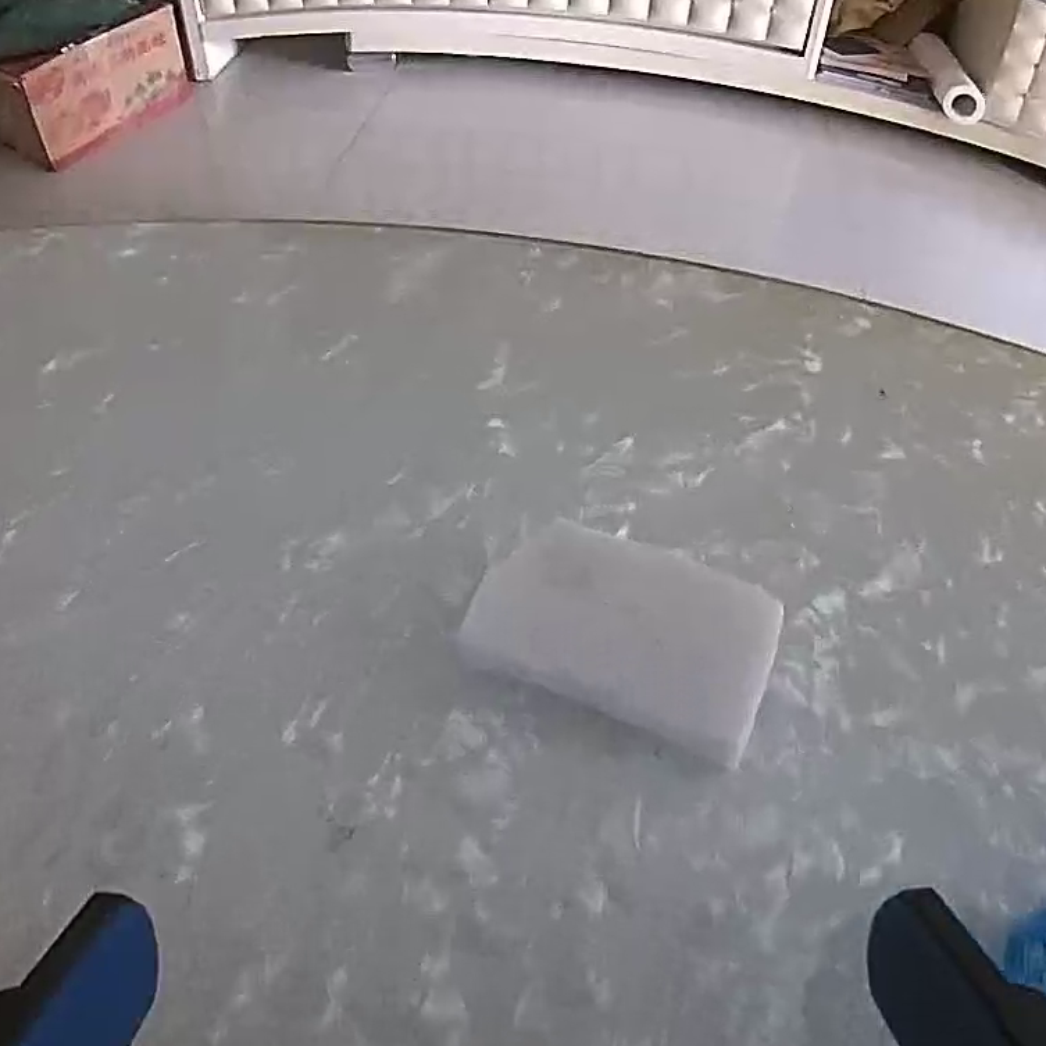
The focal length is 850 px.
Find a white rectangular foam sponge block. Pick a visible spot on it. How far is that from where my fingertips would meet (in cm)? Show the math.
Where the fingertips would meet: pixel (524, 887), depth ≈ 12.9 cm
White rectangular foam sponge block: pixel (623, 659), depth ≈ 23.4 cm
Ahead = object depth - fingertip depth = 23.4 - 12.9 = 10.5 cm
Right of the fingertips ≈ 2.8 cm
Down from the fingertips ≈ -3.5 cm
Total distance = sqrt(ahead^2 + right^2 + down^2) = sqrt(10.5^2 + 2.8^2 + (-3.5)^2) = 11.4 cm
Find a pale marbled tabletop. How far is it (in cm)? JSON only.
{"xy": [370, 482], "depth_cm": 26.9}
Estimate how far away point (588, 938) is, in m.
0.205
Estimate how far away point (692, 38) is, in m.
1.050
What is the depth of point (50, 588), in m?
0.248
